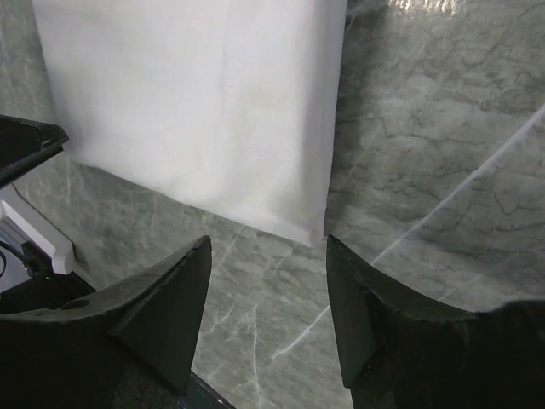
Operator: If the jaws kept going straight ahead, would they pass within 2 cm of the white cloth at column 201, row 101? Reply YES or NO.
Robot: NO
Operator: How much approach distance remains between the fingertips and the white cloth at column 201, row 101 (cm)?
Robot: 7.2 cm
